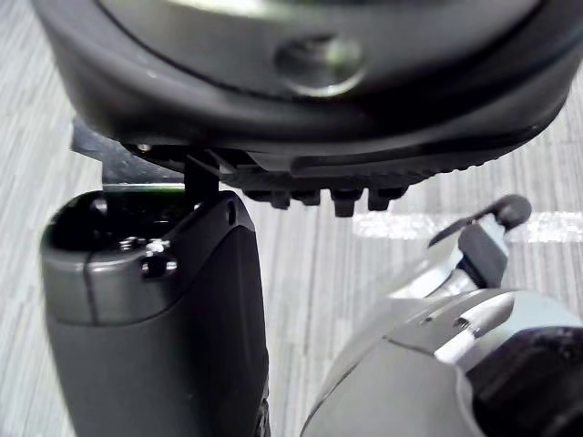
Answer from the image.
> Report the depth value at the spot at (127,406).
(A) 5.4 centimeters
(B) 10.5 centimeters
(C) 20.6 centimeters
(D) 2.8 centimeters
A
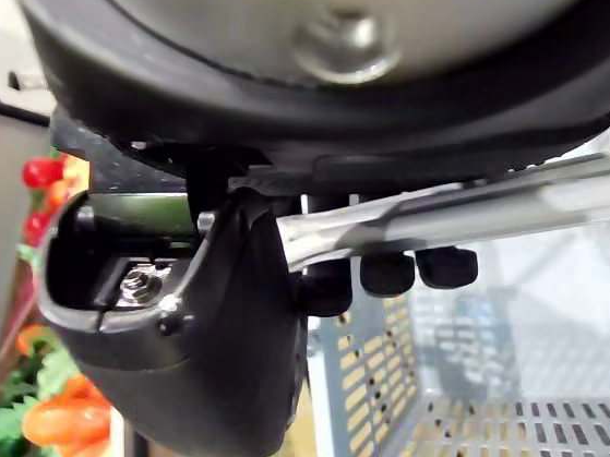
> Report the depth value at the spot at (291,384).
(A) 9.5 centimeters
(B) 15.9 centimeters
A
